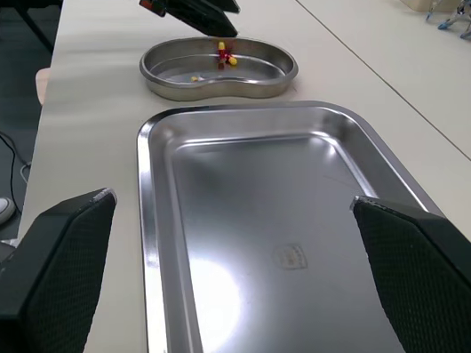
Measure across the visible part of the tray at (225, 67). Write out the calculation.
Actual size ≈ 17.3 cm
Opposite edges: (140, 70), (297, 65)
Apparent size = √((297 - 140)² + (70 - 65)²) = 157 px
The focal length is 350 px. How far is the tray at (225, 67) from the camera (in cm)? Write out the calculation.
Depth = focal length × actual size / apparent size = 350 × 17.3 / 157 = 38.6 cm
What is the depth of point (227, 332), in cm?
20.2
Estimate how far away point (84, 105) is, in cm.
35.8
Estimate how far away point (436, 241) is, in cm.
6.9
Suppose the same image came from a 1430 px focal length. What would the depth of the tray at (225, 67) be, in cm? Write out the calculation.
Depth = focal length × actual size / apparent size = 1430 × 17.3 / 157 = 157.6 cm
